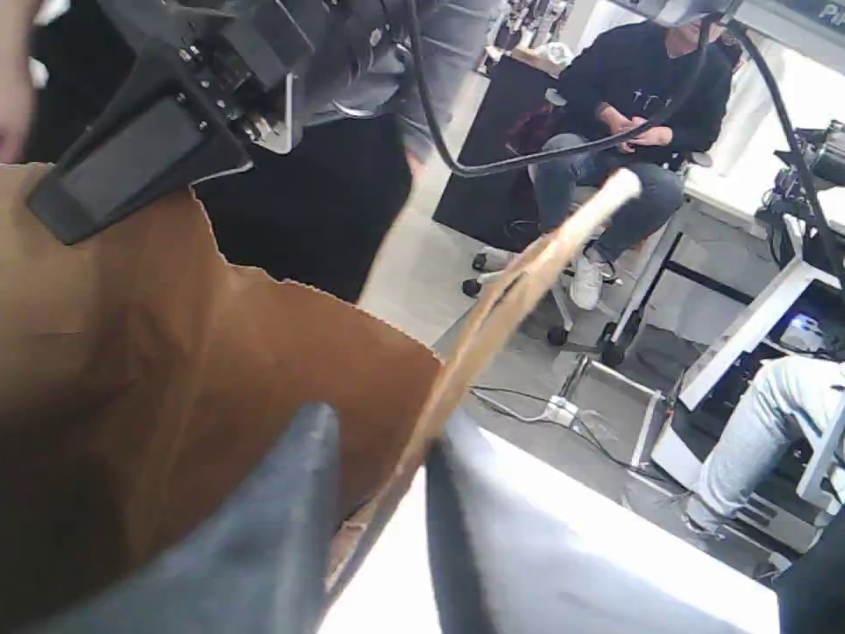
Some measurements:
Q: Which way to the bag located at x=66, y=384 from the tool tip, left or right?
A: I'm going with left.
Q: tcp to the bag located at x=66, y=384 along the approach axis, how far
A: About 0.153 m along the axis.
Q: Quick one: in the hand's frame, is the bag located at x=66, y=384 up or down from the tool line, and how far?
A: The gripper should go 0.067 m down.
